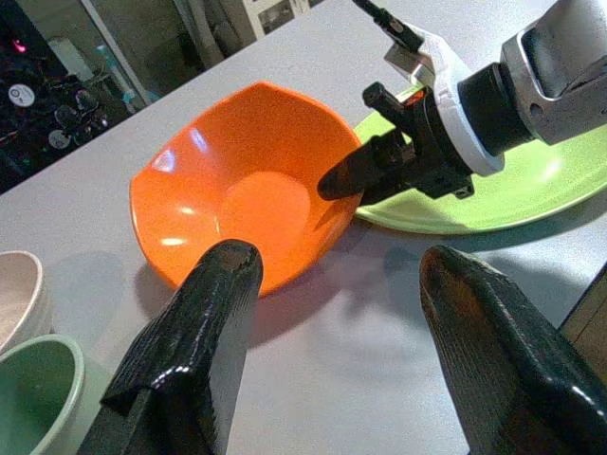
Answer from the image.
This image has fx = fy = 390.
The point at 206,279 lies at roughly 7.5 cm from the camera.
Of the point at 27,68 and the point at 221,310, the one with the larger depth is the point at 27,68.
Ranking the point at 370,387 and the point at 352,318 by depth, the farther comes out as the point at 352,318.
Checking the point at 26,264 against the point at 513,48, the one with less depth is the point at 513,48.
distance from the point at 221,310 to the point at 513,48 is roughly 18.5 cm
Measured in 3D, the distance from the point at 352,318 to the point at 206,279 is 18.7 cm.
